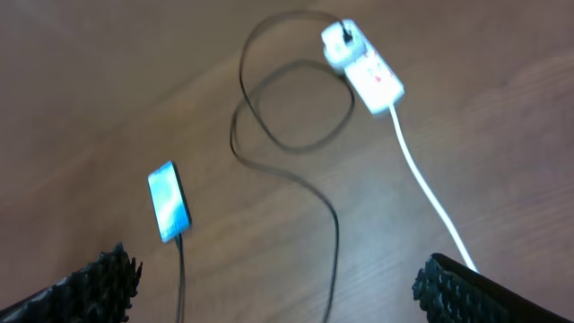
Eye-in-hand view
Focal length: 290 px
**Question:** If I'm looking through this camera, how far away is the spot at (252,102)?
**Answer:** The z-distance from the camera to the spot at (252,102) is 61.2 cm.

**Question:** Is the spot at (463,251) in excess of 70 cm from the lens? Reply YES or NO.
**Answer:** NO

**Question:** The spot at (36,271) from the spot at (418,216), distance?
**Answer:** A string stretched from the spot at (36,271) to the spot at (418,216) would measure 89.2 cm.

**Question:** In this image, is the spot at (105,197) over 100 cm away from the camera? Reply YES or NO.
**Answer:** NO

**Question:** Let me know the depth of the spot at (195,194).
**Answer:** The spot at (195,194) lies at roughly 59.5 cm from the camera.

**Question:** Distance of the spot at (105,197) relative to the spot at (21,75)?
**Answer:** The vector from the spot at (21,75) to the spot at (105,197) has a length of 30.3 cm.

